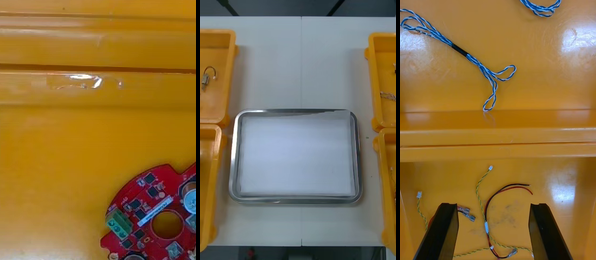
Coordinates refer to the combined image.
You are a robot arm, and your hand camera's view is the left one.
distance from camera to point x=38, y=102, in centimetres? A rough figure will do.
About 16 cm from the camera.
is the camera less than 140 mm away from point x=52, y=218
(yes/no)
No.
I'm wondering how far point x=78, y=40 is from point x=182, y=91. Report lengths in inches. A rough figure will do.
About 2 in apart.
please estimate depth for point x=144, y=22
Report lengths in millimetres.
Close to 209 mm.
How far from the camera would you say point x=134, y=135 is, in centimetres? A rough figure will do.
Estimated at 23 cm.
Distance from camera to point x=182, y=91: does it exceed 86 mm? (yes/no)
Yes.
